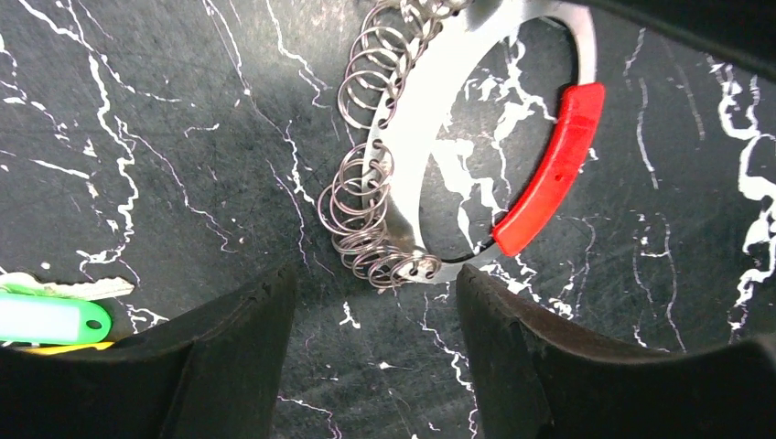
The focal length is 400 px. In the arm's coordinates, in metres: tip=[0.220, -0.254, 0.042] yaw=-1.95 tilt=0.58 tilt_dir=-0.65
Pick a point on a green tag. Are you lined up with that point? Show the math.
Green tag: pixel (47, 320)
Going straight down, the gripper lands at: (364, 245)
Error right in the image ≈ -0.129 m
Error up in the image ≈ -0.023 m
Image right, in the arm's axes = (cos(yaw), sin(yaw)) = (cos(-1.95), sin(-1.95)) = (-0.370, -0.929)
Image up, in the arm's axes = (-sin(yaw), cos(yaw)) = (0.929, -0.370)
Move = error right × image right + error up × image up = -0.129 × (-0.370, -0.929) + (-0.023) × (0.929, -0.370) = (0.026, 0.128) m
Target = tip + move = (0.220, -0.254) + (0.026, 0.128) = (0.246, -0.126) m
Length of the move = √(0.026² + 0.128²) = 0.131 m
Lined up (within 0.02 m)? 0.131 ≥ 0.02, so no
